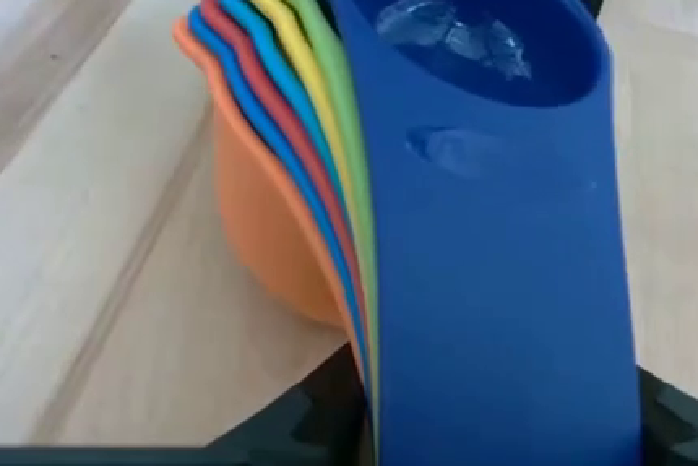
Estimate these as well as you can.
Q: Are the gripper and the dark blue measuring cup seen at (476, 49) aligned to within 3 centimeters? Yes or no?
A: no
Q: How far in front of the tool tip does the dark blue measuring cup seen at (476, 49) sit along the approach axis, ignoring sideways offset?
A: 0.013 meters
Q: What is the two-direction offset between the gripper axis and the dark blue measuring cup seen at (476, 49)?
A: 0.003 meters right; 0.057 meters up
